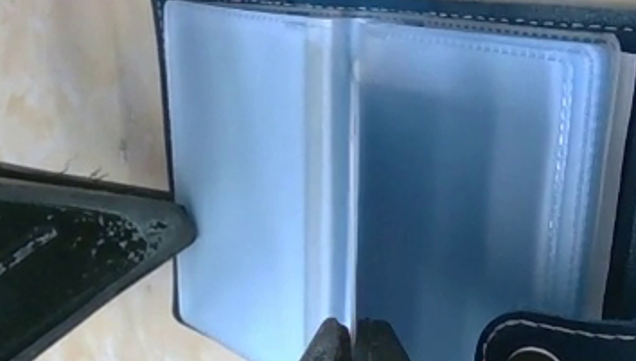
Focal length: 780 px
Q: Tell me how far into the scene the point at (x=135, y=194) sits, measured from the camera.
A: Its depth is about 22.1 centimetres.
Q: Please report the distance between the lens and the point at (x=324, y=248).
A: 18.2 centimetres from the camera.
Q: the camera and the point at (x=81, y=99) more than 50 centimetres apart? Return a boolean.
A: False
